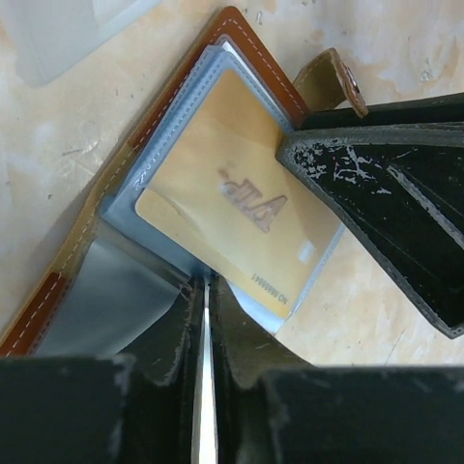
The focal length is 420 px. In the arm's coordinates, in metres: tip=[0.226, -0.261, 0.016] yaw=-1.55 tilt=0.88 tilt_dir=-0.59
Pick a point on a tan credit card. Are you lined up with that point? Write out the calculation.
Tan credit card: pixel (223, 200)
Going straight down, the gripper lands at: (196, 282)
Gap right in the image ≈ 0.003 m
Gap up in the image ≈ 0.032 m
Image right, in the arm's axes = (cos(yaw), sin(yaw)) = (cos(-1.55), sin(-1.55)) = (0.021, -1.000)
Image up, in the arm's axes = (-sin(yaw), cos(yaw)) = (1.000, 0.021)
Move = gap right · image right + gap up · image up = 0.003 · (0.021, -1.000) + 0.032 · (1.000, 0.021) = (0.032, -0.002) m
New position = tip + move = (0.226, -0.261) + (0.032, -0.002) = (0.258, -0.263) m
Length of the move = √(0.032² + (-0.002)²) = 0.032 m
Lined up (within 0.02 m)? 0.032 ≥ 0.02, so no
